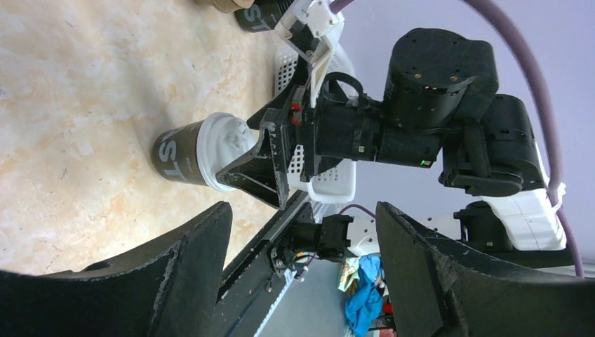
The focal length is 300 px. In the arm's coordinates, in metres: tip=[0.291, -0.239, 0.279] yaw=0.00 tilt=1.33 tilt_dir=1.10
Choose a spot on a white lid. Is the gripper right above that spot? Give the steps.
White lid: pixel (226, 140)
Where the gripper would land: (45, 213)
Error right in the image ~ 0.110 m
Error up in the image ~ 0.082 m
Image right, in the arm's axes = (cos(yaw), sin(yaw)) = (cos(0.00), sin(0.00)) = (1.000, 0.000)
Image up, in the arm's axes = (-sin(yaw), cos(yaw)) = (0.000, 1.000)
Move = error right * image right + error up * image up = 0.110 * (1.000, 0.000) + 0.082 * (0.000, 1.000) = (0.110, 0.082) m
Target = tip + move = (0.291, -0.239) + (0.110, 0.082) = (0.401, -0.157) m
Length of the move = sqrt(0.110**2 + 0.082**2) = 0.137 m
Lined up (within 0.02 m)? 0.137 >= 0.02, so no
